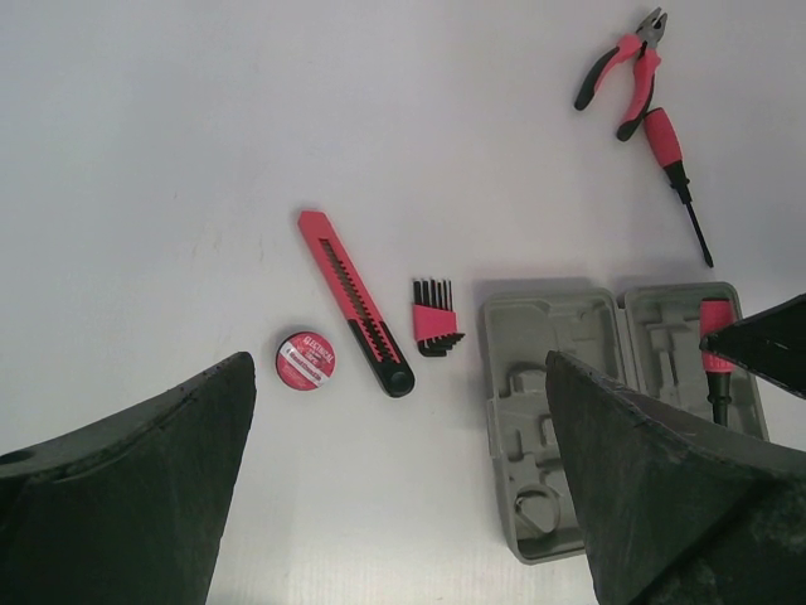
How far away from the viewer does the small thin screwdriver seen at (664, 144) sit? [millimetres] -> Depth: 469 millimetres.
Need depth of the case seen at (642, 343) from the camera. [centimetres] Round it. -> That's 43 centimetres.
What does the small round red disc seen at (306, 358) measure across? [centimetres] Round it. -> About 4 centimetres.
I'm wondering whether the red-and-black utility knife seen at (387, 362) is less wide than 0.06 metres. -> yes
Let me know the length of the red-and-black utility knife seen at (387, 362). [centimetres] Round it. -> About 16 centimetres, I think.
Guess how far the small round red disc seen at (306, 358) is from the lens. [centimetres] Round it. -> Somewhere near 36 centimetres.
